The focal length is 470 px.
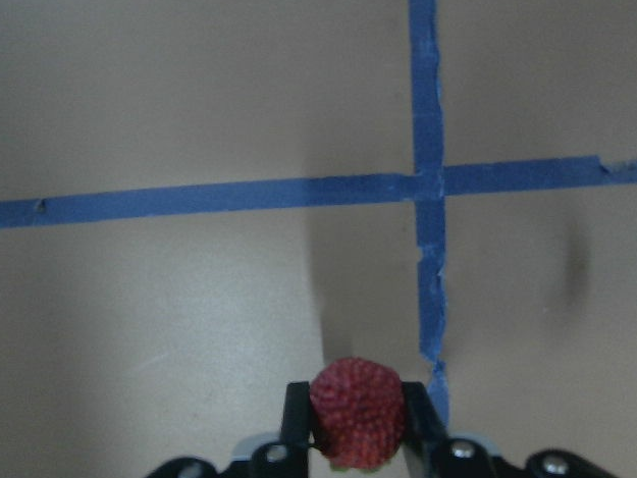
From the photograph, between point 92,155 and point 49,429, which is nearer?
point 92,155

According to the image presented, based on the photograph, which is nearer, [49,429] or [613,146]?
[613,146]

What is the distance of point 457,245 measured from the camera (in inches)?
6.31

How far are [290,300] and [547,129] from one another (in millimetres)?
102

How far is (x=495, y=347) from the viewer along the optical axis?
16.6 cm

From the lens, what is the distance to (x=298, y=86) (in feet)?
0.510

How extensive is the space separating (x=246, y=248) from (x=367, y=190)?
0.047m

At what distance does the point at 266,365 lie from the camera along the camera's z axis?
6.85 inches

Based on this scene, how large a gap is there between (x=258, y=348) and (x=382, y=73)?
104mm

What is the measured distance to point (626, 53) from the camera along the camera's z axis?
0.476 feet

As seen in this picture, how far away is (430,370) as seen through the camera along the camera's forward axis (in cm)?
17.0

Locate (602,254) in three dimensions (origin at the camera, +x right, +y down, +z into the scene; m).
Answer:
(0.095, 0.005, 0.157)

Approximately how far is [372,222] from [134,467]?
0.447ft

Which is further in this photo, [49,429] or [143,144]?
[49,429]

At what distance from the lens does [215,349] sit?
0.573 feet

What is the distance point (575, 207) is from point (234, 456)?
0.152 metres

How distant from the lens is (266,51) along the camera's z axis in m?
0.154

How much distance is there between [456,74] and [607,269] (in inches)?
3.24

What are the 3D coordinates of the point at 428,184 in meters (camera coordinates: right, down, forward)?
(0.037, -0.018, 0.157)

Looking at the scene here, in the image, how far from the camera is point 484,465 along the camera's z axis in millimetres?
107

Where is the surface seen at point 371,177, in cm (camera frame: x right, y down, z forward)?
(1.8, -2.0, 15.9)
